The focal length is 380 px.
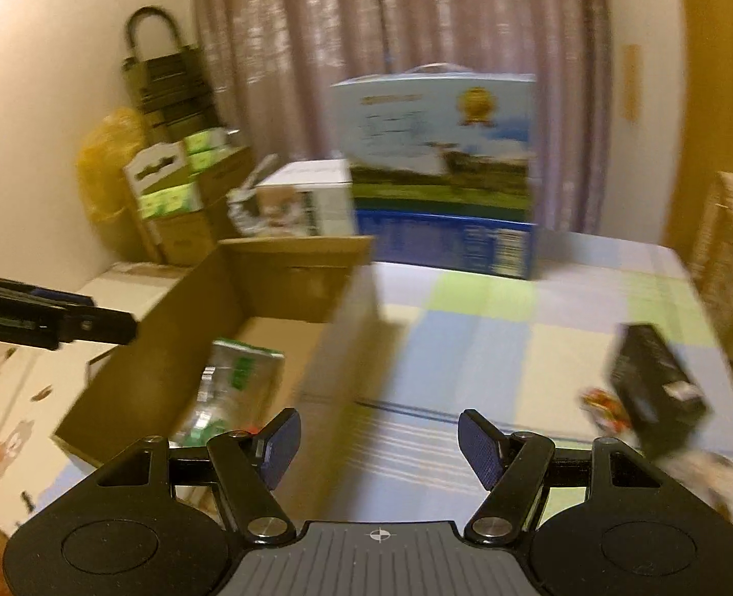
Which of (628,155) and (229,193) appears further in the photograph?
(229,193)

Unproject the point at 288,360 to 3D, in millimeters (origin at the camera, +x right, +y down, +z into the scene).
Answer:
(-98, 77, 469)

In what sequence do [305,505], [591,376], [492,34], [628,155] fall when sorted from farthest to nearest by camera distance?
[492,34] → [628,155] → [591,376] → [305,505]

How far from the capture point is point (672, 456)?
248 millimetres

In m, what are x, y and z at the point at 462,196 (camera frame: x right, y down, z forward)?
(0.133, -0.144, 0.513)

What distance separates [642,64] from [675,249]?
0.484m

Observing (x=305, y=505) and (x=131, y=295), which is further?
(x=131, y=295)

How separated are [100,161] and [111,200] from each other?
180 millimetres

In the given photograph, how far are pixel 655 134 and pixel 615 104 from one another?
0.512m

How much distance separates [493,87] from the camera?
40.5cm

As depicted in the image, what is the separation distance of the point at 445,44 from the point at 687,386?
1438 mm

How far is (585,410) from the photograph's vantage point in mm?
342

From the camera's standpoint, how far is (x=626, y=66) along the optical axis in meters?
0.698

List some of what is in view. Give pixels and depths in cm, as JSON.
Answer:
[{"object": "black carton", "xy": [654, 375], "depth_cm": 27.0}]

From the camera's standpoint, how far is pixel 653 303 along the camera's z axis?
454 millimetres

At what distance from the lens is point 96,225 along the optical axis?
1422 mm

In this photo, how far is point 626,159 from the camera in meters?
0.862

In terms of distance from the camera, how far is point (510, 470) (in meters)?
0.072
